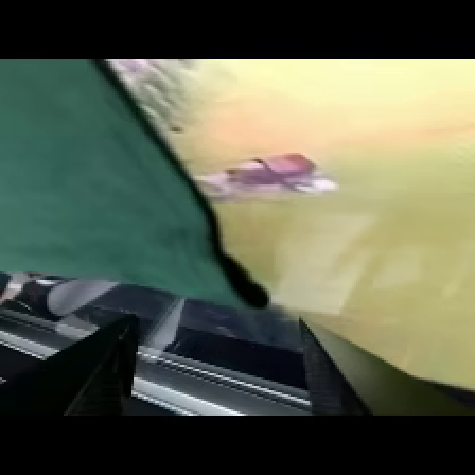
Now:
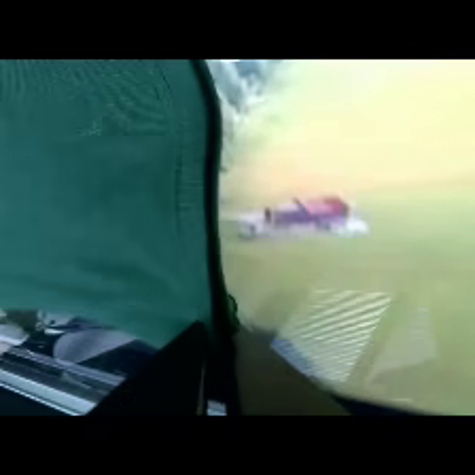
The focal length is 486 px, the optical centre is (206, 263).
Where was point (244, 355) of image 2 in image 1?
on the gripper
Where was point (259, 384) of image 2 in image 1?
on the gripper
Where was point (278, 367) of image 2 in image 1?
on the gripper
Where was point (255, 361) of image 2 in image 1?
on the gripper
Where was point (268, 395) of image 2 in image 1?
on the gripper
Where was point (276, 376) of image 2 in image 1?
on the gripper
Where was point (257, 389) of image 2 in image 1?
on the gripper
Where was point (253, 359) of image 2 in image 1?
on the gripper
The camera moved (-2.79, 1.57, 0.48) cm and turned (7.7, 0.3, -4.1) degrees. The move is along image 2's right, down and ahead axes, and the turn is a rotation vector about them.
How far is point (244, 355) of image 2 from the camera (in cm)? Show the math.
Same point in image 1: it moves with the camera, so can't triangulate
Estimated depth: about 13.0 cm
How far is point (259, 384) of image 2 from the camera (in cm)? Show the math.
Same point in image 1: it moves with the camera, so can't triangulate
Estimated depth: about 11.3 cm
